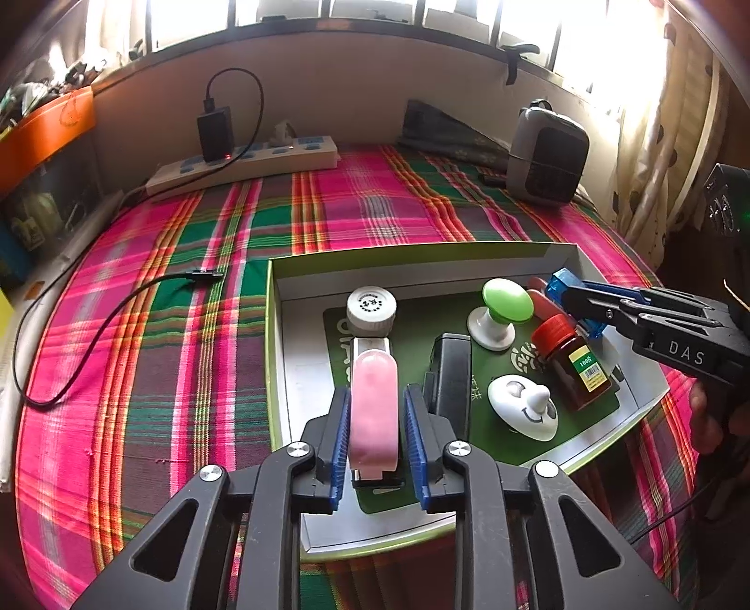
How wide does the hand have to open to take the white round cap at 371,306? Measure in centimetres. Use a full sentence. The breadth of the white round cap at 371,306 is about 2.6 cm.
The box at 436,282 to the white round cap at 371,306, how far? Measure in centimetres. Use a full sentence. The straight-line distance between the box at 436,282 and the white round cap at 371,306 is 5.8 cm.
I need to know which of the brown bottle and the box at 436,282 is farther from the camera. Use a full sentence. From the camera's viewpoint, the farther of the brown bottle and the box at 436,282 is the box.
